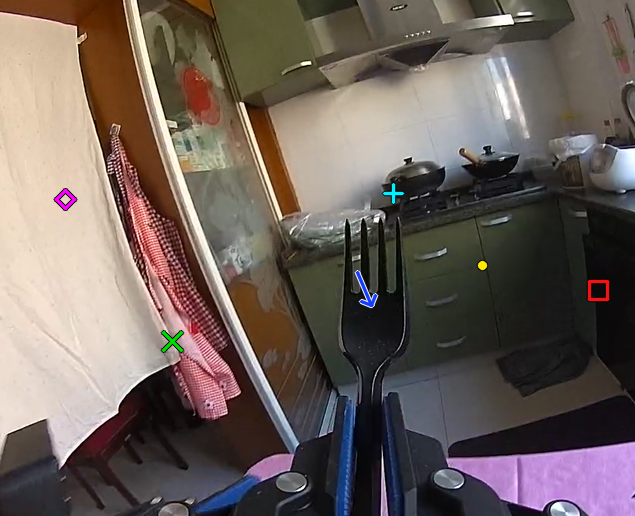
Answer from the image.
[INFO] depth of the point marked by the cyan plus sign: 1816 mm
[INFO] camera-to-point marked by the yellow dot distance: 1568 mm
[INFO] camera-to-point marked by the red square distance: 1133 mm
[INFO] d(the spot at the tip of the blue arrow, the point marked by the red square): 1435 mm
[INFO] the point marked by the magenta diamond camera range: 1036 mm
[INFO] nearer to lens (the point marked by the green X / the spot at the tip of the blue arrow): the spot at the tip of the blue arrow
